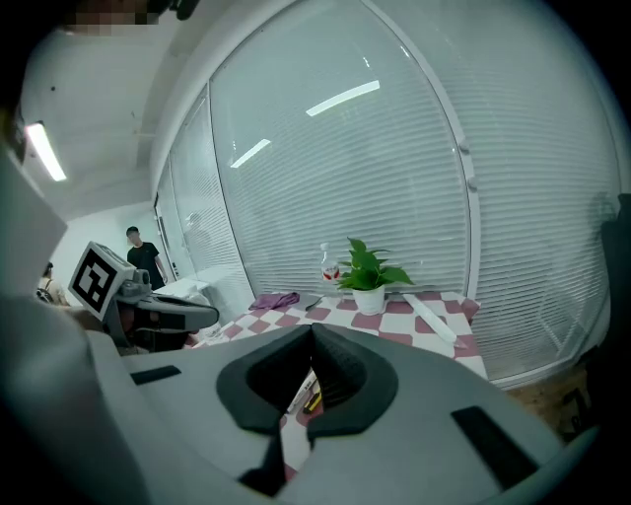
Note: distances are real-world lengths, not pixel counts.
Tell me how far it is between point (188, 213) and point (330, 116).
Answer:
Approximately 1.487 metres.
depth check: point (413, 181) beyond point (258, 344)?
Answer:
yes
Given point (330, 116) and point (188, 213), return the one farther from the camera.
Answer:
My answer is point (188, 213).
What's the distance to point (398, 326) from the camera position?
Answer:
Roughly 0.339 metres from the viewpoint.
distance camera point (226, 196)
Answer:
It's about 0.835 metres away.
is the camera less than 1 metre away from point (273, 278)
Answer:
yes
